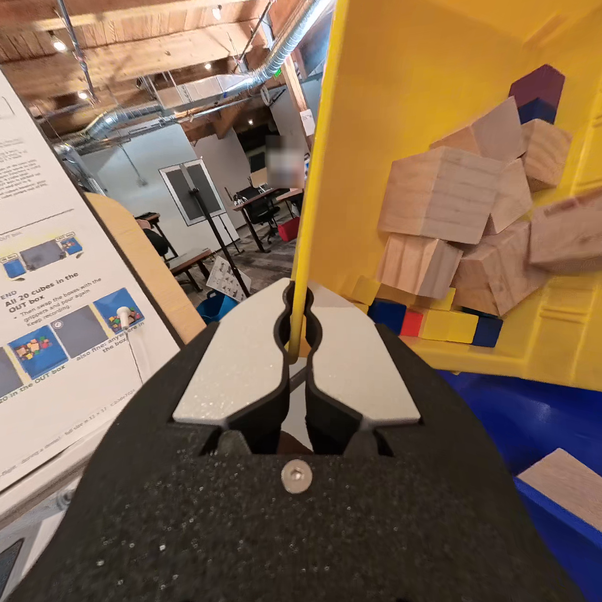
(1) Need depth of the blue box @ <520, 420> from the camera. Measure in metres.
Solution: About 0.208 metres.
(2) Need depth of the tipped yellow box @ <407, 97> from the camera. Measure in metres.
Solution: About 0.183 metres.
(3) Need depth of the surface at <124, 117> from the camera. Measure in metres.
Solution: About 4.009 metres.
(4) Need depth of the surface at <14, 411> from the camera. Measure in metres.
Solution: About 0.196 metres.
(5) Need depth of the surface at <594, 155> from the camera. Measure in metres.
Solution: About 0.168 metres.
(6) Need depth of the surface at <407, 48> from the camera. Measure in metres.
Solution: About 0.178 metres.
